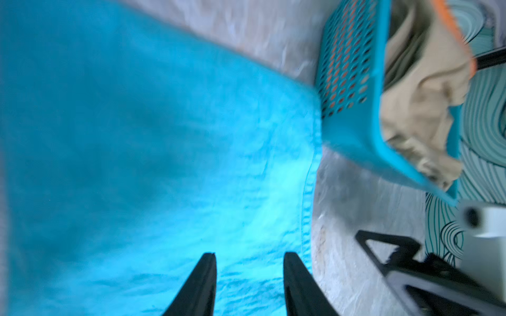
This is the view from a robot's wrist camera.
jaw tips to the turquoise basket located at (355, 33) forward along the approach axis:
19.5 centimeters
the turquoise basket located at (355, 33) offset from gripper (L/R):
right 12.8 centimeters
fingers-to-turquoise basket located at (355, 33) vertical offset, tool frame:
up 11.8 centimeters
